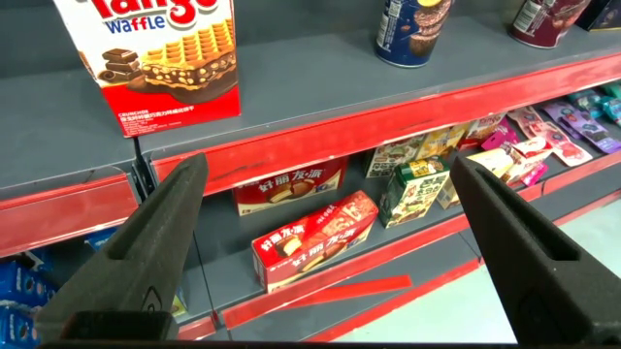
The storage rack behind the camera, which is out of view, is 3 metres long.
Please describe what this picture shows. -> The picture shows a tilted view of dark grey shelves with red edges holding packaged snacks, with two dark gripper fingers in the foreground.
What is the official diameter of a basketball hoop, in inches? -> 18 inches
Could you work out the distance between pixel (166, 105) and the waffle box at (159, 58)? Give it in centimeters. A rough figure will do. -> 4
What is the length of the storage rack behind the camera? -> The storage rack behind the camera is 3 metres long.
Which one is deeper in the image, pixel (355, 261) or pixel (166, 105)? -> pixel (355, 261)
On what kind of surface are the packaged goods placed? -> Dark grey store shelves
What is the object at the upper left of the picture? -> It is a box of chocolate waffle snacks.
